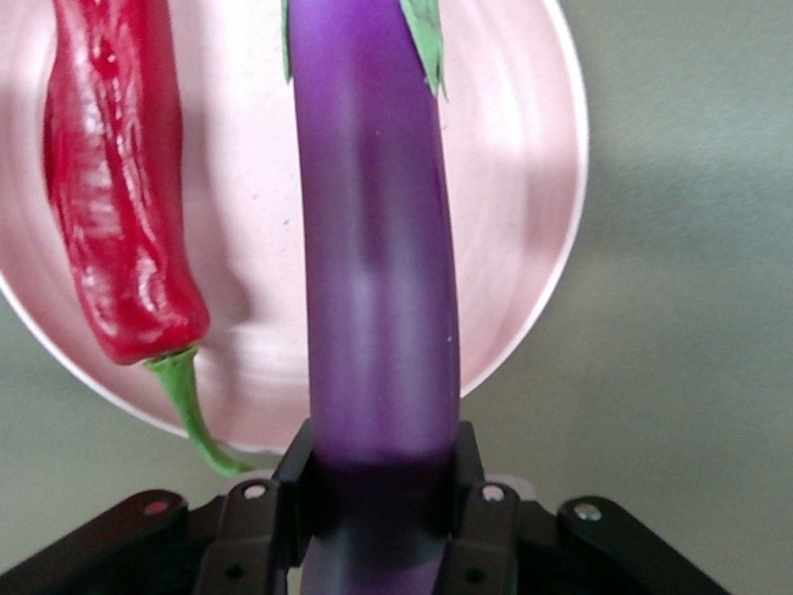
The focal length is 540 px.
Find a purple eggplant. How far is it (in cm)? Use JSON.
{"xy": [362, 27], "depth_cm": 10.2}
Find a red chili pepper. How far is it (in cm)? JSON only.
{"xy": [112, 126], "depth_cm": 15.9}
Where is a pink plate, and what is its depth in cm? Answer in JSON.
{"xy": [516, 126], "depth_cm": 17.7}
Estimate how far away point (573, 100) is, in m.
0.162
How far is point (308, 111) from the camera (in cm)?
10.6
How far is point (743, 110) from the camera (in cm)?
18.4
